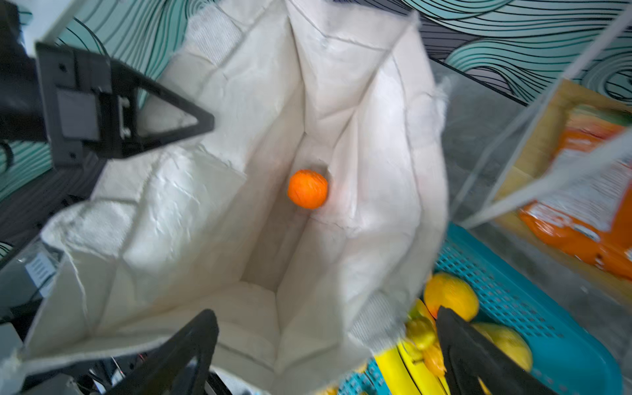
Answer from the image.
Which object, the yellow toy bananas located at 397,373 or the surface at 222,43, has more distance to the camera? Answer in a sentence.
=> I think the yellow toy bananas located at 397,373.
Which object, the surface at 347,66 or the surface at 164,363, has more distance to the camera? Answer in a sentence.
=> I think the surface at 347,66.
Which object, the surface at 165,83 or the surface at 217,131, has more distance to the camera? Answer in a sentence.
=> I think the surface at 217,131.
Which object, the surface at 316,167 or the surface at 355,194, has more distance to the camera? Answer in a sentence.
=> I think the surface at 316,167.
